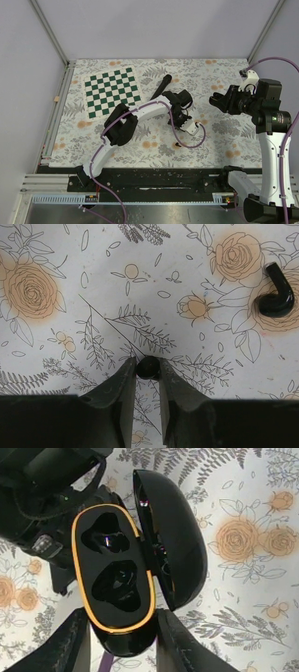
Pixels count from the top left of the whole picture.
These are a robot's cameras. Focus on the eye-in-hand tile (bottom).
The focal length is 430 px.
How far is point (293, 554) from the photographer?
16.13 inches

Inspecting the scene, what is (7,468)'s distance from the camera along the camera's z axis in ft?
0.81

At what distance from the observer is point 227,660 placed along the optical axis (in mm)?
419

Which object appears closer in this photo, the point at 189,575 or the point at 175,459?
the point at 189,575

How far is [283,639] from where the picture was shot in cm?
40.4

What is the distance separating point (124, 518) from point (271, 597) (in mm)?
296

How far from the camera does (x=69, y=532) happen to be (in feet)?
1.06

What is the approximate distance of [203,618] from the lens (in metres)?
0.43

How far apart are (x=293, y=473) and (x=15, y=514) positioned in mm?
269

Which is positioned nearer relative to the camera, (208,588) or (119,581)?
(119,581)

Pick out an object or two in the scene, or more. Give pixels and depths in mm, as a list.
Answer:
- black charging case [113,572]: 139 mm

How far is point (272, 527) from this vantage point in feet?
1.37

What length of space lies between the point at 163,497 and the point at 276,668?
0.32 metres

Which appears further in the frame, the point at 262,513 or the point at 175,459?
the point at 175,459

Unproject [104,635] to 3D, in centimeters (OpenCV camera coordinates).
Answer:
(-1.4, 2.4, 13.3)

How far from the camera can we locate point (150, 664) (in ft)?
1.46

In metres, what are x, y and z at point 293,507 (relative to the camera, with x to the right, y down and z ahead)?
(0.137, -0.050, 0.414)
